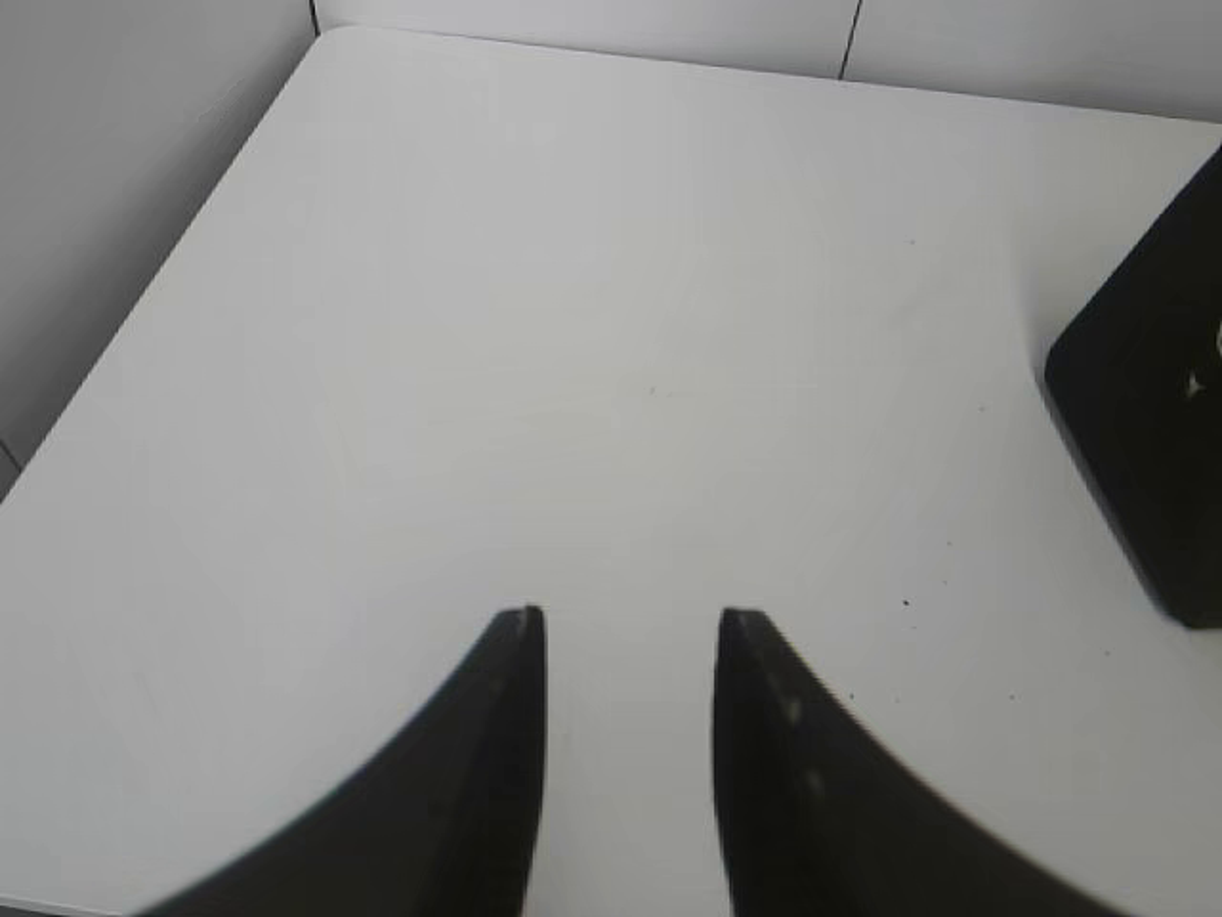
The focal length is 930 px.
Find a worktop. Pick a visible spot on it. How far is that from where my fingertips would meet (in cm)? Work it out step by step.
Where the fingertips would meet: pixel (633, 685), depth ≈ 12.0 cm
Worktop: pixel (575, 346), depth ≈ 47.6 cm
Ahead = object depth − fingertip depth = 47.6 − 12.0 = 35.6 cm
Right of the fingertips ≈ -2.3 cm
Down from the fingertips ≈ -7.6 cm
Total distance = √(ahead² + right² + down²) = √(35.6² + (-2.3)² + (-7.6)²) = 36.5 cm
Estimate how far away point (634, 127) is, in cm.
62.6
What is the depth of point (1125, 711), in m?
0.357
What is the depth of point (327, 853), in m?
0.068
